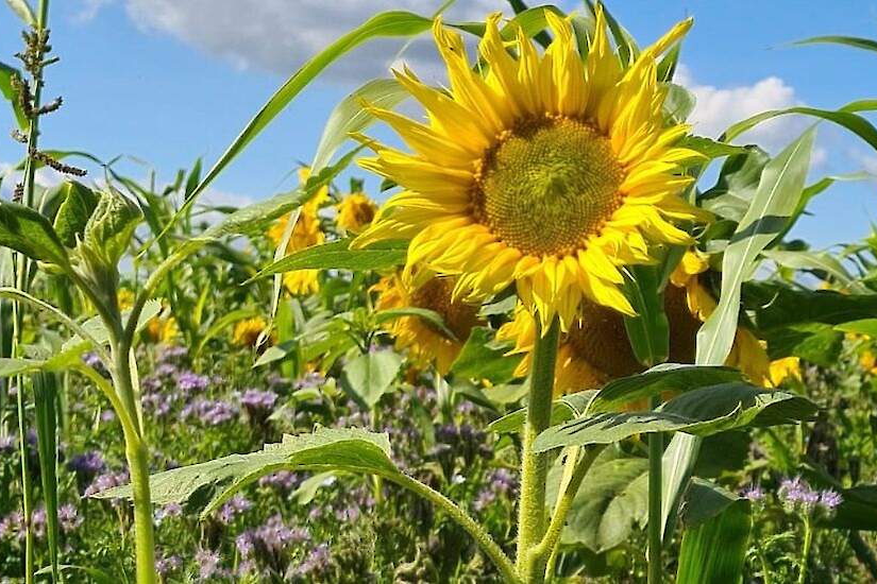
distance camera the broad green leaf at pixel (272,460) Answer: around 79.7 cm
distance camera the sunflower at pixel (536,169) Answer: around 90.2 cm
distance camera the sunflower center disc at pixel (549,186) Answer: around 88.6 cm
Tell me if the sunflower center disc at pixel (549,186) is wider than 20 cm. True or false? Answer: false
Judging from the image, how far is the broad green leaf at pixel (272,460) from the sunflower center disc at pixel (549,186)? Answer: around 21.1 cm
